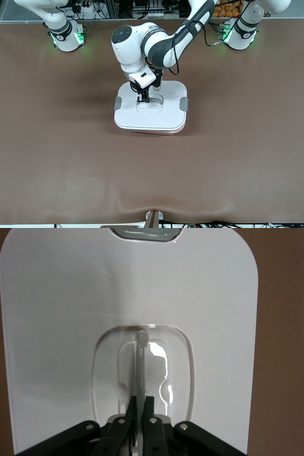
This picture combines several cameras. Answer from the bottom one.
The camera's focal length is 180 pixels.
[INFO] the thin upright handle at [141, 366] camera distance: 173 millimetres
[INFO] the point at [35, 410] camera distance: 189 millimetres
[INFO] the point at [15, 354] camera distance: 179 millimetres
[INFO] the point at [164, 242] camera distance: 201 millimetres
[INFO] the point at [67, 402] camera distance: 193 millimetres
